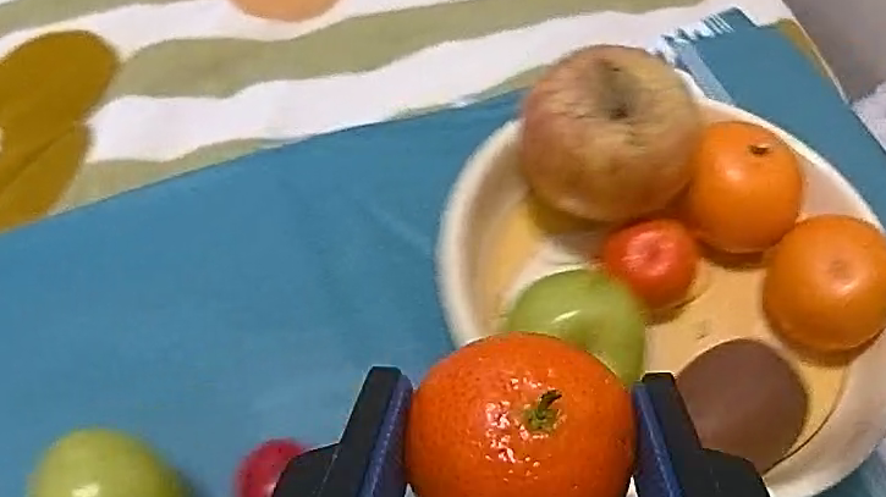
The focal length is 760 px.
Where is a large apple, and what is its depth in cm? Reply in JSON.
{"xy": [612, 126], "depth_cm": 27.3}
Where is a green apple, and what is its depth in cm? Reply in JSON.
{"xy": [585, 308], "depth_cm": 24.3}
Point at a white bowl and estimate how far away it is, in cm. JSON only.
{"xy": [490, 187], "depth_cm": 30.5}
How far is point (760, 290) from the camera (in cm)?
32.1
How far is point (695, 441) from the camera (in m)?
0.096
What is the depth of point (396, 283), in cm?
30.1
